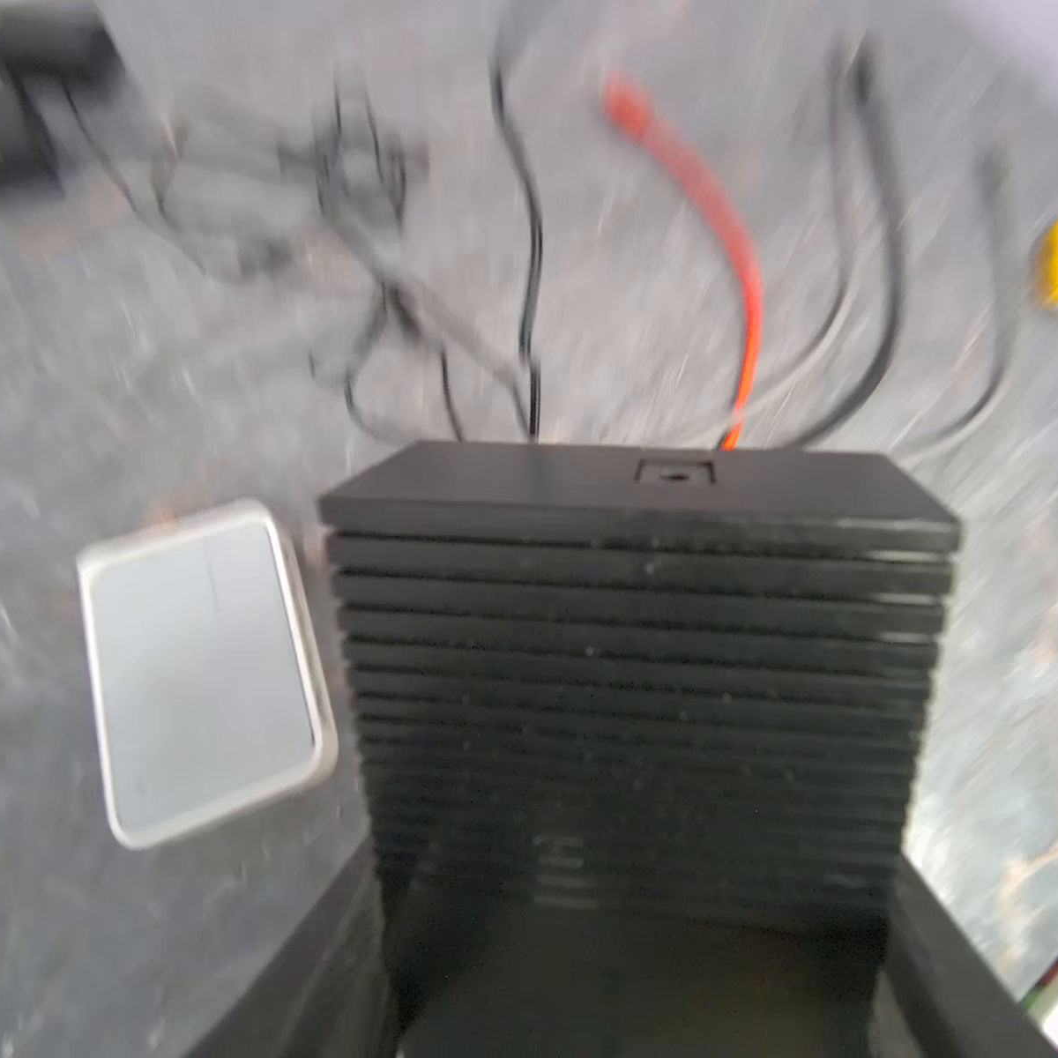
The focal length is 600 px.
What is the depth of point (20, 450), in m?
0.263
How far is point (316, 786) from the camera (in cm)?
23.2
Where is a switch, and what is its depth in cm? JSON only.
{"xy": [201, 669], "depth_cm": 22.2}
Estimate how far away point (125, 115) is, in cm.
33.9
